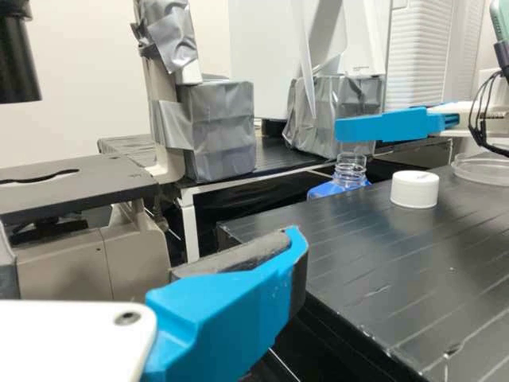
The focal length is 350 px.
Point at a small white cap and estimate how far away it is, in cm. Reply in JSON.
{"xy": [414, 189], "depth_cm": 31.1}
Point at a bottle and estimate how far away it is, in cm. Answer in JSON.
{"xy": [348, 177], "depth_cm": 40.2}
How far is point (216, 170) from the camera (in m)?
0.407
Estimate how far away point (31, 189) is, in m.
0.330
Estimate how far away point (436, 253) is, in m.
0.236
